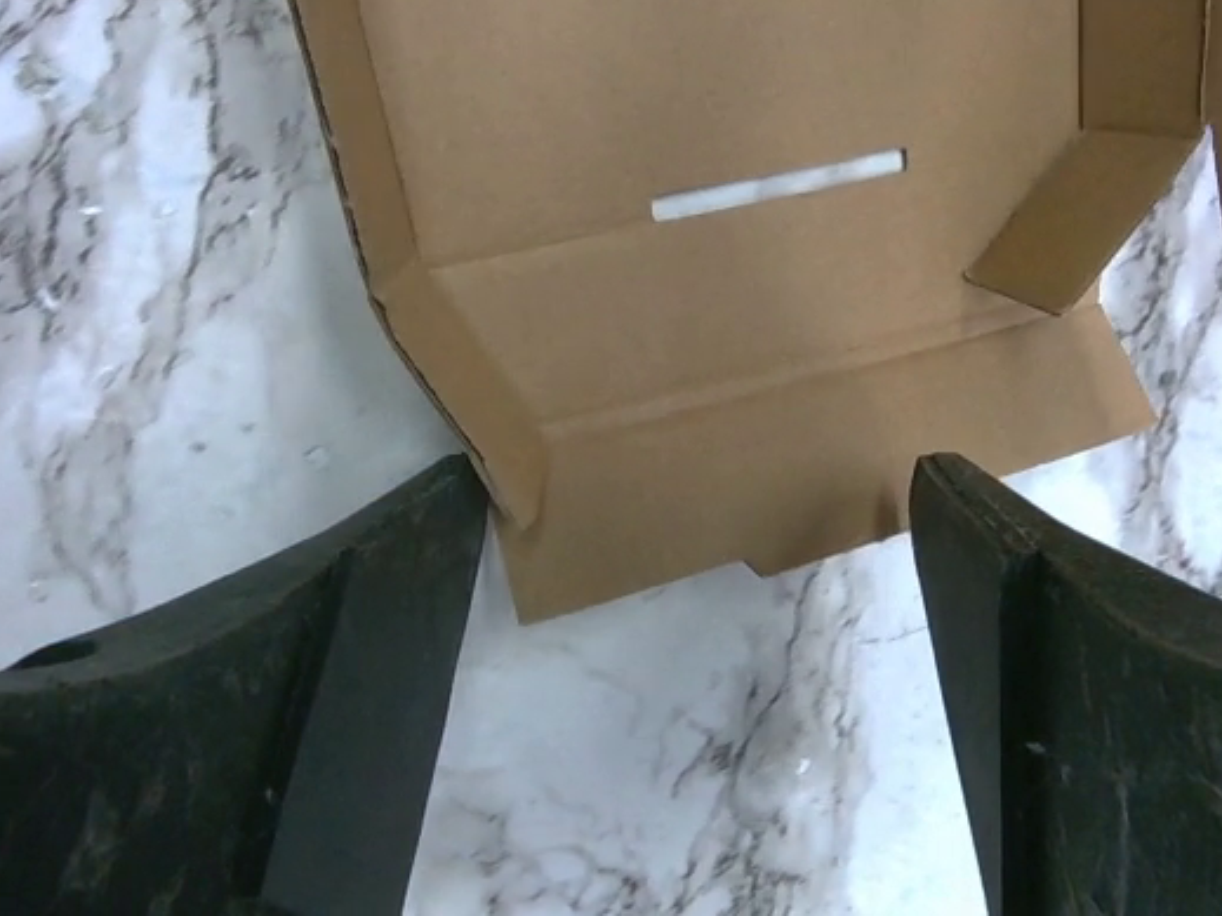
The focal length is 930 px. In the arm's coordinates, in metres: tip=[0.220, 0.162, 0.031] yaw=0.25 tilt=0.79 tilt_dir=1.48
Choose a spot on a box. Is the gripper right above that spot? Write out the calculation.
Box: at (585, 8)
Where the gripper would land: (679, 454)
Gap right in the picture ≈ -0.013 m
Gap up in the picture ≈ 0.074 m
Picture right, in the arm's axes = (cos(yaw), sin(yaw)) = (cos(0.25), sin(0.25)) = (0.969, 0.247)
Picture up, in the arm's axes = (-sin(yaw), cos(yaw)) = (-0.247, 0.969)
Move = gap right × picture right + gap up × picture up = -0.013 × (0.969, 0.247) + 0.074 × (-0.247, 0.969) = (-0.031, 0.068) m
New position = tip + move = (0.220, 0.162) + (-0.031, 0.068) = (0.189, 0.230) m
Distance to move = √((-0.031)² + 0.068²) = 0.075 m
Lined up (within 0.02 m)? 0.075 ≥ 0.02, so no
